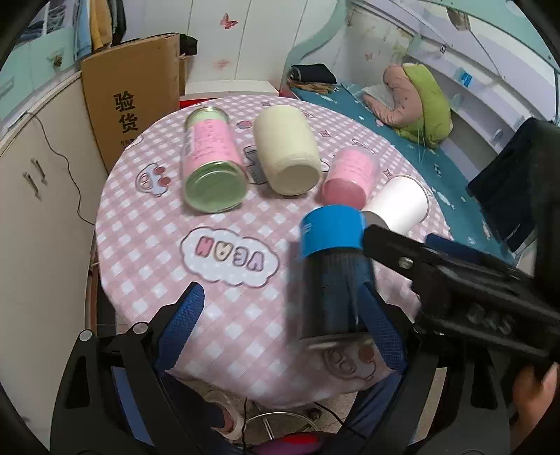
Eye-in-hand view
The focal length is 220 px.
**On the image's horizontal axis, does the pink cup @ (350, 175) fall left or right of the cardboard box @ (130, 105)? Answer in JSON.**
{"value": "right"}

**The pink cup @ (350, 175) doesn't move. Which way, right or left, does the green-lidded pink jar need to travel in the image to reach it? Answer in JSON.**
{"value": "right"}

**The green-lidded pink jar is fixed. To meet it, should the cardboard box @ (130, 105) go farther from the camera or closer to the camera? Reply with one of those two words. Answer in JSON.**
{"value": "closer"}

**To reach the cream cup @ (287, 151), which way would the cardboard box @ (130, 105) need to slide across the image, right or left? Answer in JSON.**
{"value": "right"}

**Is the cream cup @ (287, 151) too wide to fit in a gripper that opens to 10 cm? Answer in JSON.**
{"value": false}

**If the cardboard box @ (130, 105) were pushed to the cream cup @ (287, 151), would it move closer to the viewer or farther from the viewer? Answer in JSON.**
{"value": "closer"}

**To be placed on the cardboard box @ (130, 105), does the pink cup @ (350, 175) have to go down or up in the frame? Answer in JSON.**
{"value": "up"}

